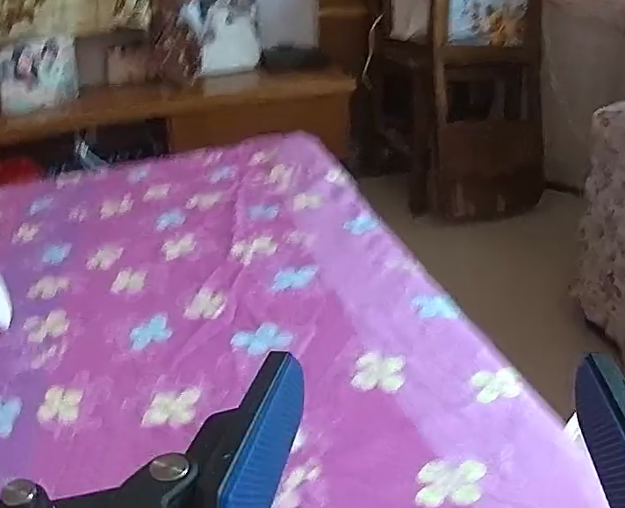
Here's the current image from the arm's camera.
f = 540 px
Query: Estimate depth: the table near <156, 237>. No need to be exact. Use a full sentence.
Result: Measured from the camera, the table near <156, 237> is 58 cm away.
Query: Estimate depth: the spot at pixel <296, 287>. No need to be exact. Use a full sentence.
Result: Measured from the camera, the spot at pixel <296, 287> is 48 cm away.
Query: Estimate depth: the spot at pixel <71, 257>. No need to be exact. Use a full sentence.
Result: Measured from the camera, the spot at pixel <71, 257> is 55 cm away.
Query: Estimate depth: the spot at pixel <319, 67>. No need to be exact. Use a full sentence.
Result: Measured from the camera, the spot at pixel <319, 67> is 164 cm away.
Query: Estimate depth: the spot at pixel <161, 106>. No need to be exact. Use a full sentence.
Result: Measured from the camera, the spot at pixel <161, 106> is 141 cm away.
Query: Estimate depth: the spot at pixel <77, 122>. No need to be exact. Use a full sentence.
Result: Measured from the camera, the spot at pixel <77, 122> is 136 cm away.
